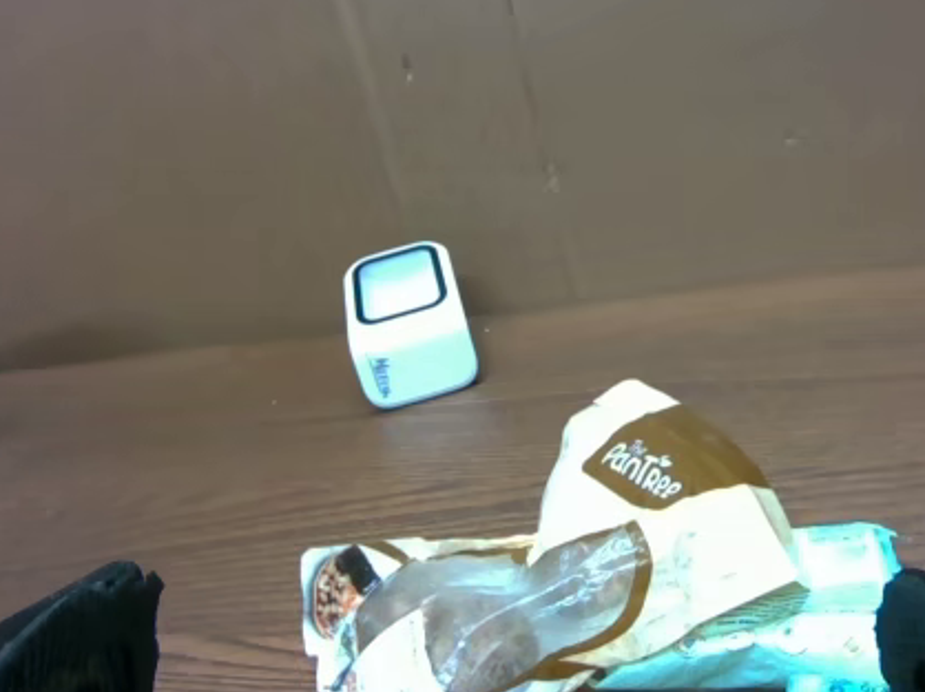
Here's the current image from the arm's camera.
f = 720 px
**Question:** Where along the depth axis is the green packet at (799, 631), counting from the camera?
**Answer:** 10.4 in.

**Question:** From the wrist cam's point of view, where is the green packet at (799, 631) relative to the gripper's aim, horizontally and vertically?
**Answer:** Right by 3.8 in and down by 5.4 in.

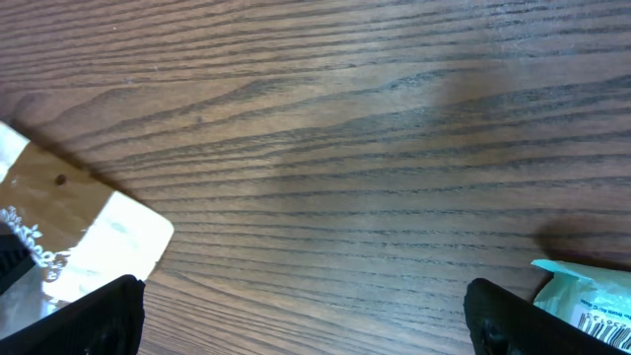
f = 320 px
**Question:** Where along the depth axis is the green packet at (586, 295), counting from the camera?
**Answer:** 4.3 in.

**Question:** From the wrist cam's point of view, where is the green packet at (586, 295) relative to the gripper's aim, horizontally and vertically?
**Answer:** Right by 3.7 in and down by 0.4 in.

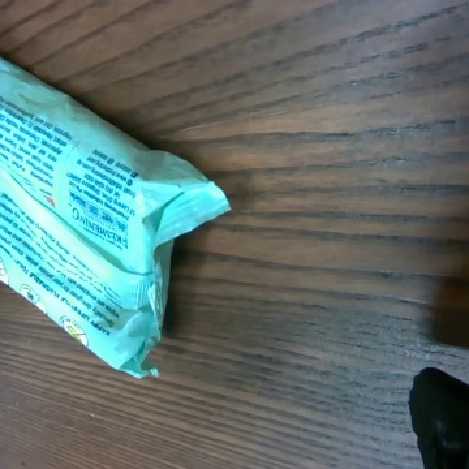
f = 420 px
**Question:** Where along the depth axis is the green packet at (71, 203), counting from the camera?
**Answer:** 4.6 in.

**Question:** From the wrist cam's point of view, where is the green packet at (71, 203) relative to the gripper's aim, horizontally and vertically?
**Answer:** Left by 1.5 in and up by 1.2 in.

